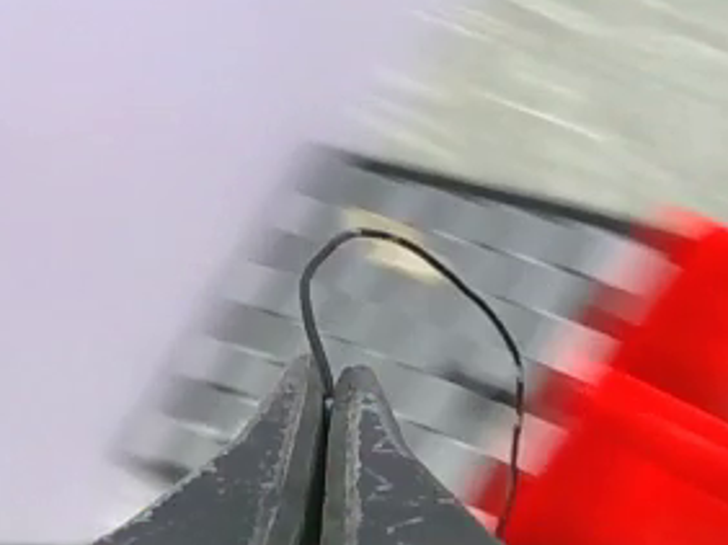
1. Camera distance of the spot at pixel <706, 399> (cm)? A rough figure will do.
About 62 cm.
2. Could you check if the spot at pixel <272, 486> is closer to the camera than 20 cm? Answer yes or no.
Yes.
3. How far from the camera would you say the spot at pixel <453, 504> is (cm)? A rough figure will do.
About 9 cm.
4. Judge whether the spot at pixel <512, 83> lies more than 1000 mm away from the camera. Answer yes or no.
No.
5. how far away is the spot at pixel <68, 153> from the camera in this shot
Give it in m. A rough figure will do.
About 0.70 m.
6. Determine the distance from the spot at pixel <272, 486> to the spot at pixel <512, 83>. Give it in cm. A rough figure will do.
About 81 cm.
